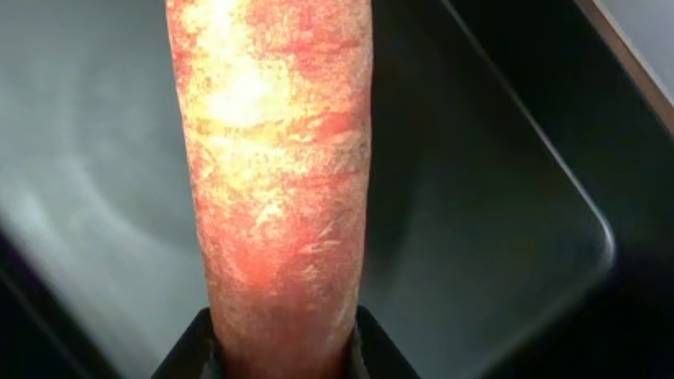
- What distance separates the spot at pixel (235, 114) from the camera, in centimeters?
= 6.3
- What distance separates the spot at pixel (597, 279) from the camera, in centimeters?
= 19.0
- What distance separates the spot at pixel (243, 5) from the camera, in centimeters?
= 5.9
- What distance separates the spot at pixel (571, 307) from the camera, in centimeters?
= 19.0
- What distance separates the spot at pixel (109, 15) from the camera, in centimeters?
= 15.8
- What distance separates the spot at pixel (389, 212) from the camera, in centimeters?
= 17.8
